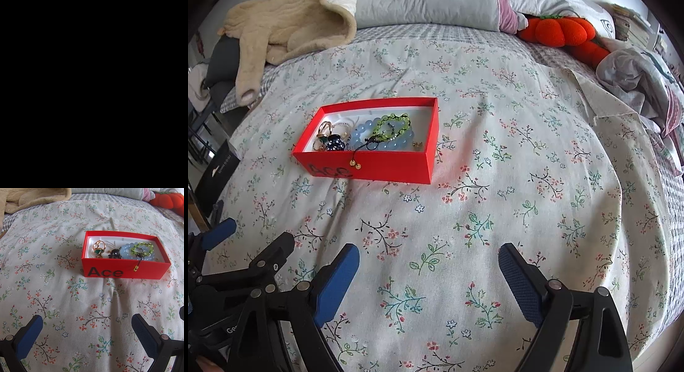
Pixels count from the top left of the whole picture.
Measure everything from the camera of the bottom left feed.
- the depth at the green stone near x=98, y=251? Tell me briefly.
- Looks like 0.206 meters.
- the depth at the spot at x=99, y=211? Tell me briefly.
- Looks like 0.397 meters.
- the depth at the spot at x=118, y=290? Tell me briefly.
- Looks like 0.207 meters.
- the depth at the spot at x=97, y=321? Tell me briefly.
- Looks like 0.172 meters.
- the depth at the spot at x=134, y=318? Tell me briefly.
- Looks like 0.105 meters.
- the depth at the spot at x=61, y=325? Tell me briefly.
- Looks like 0.165 meters.
